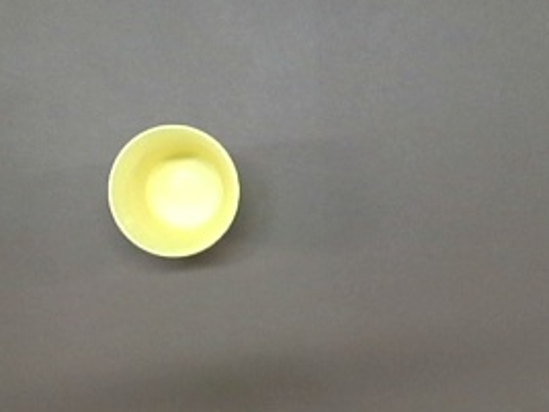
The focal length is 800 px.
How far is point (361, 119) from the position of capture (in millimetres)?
553

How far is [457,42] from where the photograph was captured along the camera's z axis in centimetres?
55.5

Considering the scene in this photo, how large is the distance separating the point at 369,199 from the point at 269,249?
0.076 meters

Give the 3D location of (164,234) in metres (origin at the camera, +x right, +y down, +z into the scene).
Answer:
(-0.074, 0.020, 0.534)

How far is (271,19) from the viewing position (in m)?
0.549

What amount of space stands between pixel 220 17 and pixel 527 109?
216 millimetres

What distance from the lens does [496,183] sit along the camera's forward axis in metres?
0.557

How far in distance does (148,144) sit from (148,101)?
0.059m

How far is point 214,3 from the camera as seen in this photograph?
1.797 feet

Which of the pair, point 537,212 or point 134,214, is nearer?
point 134,214

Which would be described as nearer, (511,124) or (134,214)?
(134,214)

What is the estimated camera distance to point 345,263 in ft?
1.816

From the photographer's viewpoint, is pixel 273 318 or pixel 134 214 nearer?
pixel 134 214

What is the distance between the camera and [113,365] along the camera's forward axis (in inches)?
21.57

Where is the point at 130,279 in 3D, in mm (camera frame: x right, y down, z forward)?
(-101, 52, 548)

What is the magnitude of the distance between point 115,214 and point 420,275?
0.214 meters

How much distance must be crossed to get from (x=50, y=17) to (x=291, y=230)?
21.9 cm

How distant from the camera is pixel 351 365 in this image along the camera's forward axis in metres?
0.555

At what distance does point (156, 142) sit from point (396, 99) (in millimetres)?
168

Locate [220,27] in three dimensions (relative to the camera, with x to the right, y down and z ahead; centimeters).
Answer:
(-3.7, -11.9, 54.8)

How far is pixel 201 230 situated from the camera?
0.532 m
